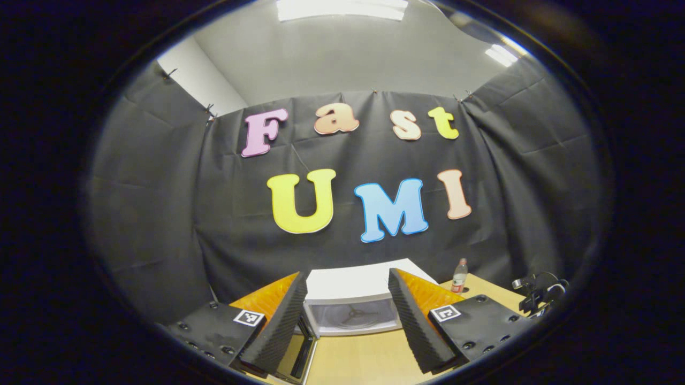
| point (201, 212) observed depth | 728 mm |
| point (388, 130) z distance from camera | 896 mm |
| line length point (464, 267) to point (388, 130) | 893 mm |
